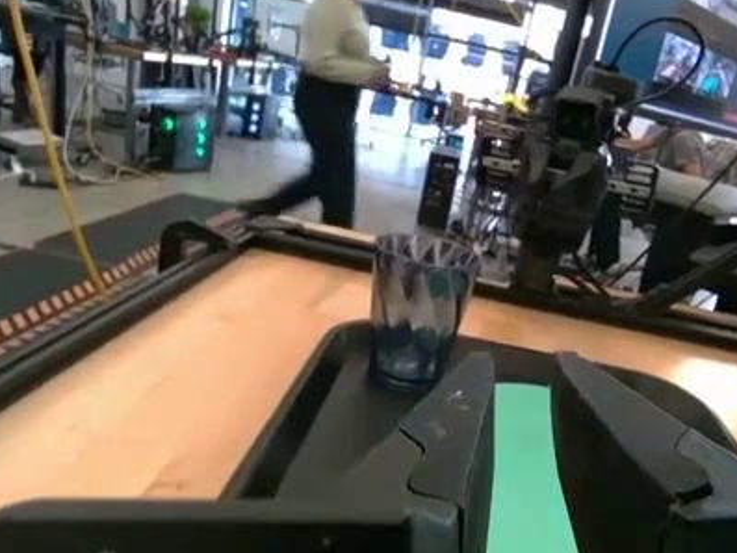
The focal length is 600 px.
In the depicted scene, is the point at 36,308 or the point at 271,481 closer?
the point at 271,481

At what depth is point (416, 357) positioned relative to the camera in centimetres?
50.3

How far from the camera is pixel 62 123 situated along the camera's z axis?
476.9 cm

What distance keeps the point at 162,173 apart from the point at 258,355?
460.1 cm

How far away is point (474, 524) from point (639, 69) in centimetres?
123.6

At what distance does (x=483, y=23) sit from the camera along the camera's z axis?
5366mm

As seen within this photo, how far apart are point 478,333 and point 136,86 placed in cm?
487.6

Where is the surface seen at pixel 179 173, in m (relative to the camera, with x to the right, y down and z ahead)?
(-1.424, -0.791, 4.904)

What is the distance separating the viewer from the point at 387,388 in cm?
50.6

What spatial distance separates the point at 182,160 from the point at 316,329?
471.1 cm

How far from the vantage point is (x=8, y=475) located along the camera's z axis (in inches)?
13.99

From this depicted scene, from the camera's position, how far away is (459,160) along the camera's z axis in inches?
180.70

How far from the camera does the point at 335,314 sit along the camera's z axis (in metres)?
0.639

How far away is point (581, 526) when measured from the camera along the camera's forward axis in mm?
81

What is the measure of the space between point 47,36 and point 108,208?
142.3 cm

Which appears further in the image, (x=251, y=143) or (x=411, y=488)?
(x=251, y=143)

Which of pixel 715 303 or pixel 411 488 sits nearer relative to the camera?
pixel 411 488

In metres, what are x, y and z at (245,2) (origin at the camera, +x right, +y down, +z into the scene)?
(-1.075, -2.471, 5.662)

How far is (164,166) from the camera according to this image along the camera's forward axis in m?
4.975

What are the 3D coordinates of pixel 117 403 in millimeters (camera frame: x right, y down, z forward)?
(-167, 87, 436)

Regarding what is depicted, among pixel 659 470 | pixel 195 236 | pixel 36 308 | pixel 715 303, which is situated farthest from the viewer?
pixel 36 308

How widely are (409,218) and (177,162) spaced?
187.6 cm

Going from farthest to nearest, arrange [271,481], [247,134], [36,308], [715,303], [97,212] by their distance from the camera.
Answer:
[247,134], [97,212], [36,308], [715,303], [271,481]
